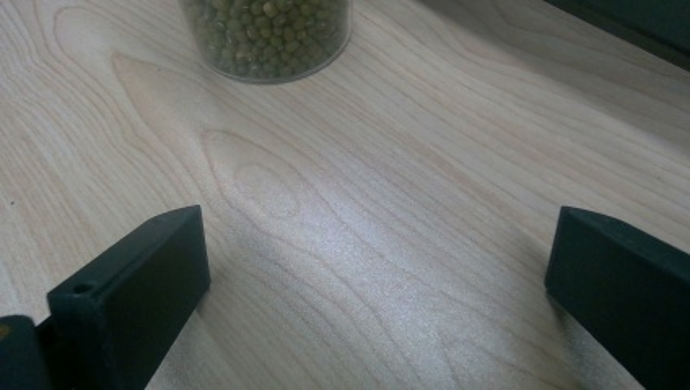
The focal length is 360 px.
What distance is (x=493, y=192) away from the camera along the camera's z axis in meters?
0.141

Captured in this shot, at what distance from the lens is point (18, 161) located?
6.03 inches

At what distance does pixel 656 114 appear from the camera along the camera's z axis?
158mm

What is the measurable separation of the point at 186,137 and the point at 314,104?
0.195 ft

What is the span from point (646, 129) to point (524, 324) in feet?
0.355

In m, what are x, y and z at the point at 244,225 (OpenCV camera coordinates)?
(-0.038, 0.012, 0.137)

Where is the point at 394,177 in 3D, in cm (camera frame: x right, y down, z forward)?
(2.1, -0.7, 14.6)

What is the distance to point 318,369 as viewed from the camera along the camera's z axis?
0.113 m

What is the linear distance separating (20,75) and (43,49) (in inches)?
0.76

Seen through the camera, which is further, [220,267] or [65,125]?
[65,125]

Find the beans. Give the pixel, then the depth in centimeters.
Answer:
[266,31], 14.8 centimeters

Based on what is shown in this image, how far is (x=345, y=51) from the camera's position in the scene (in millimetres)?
180

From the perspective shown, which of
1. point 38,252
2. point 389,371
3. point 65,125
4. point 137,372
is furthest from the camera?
point 65,125

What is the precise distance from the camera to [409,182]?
0.144 m

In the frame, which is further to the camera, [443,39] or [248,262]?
[443,39]

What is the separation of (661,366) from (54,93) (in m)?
0.240

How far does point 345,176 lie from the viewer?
147 millimetres

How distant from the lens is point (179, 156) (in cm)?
15.3
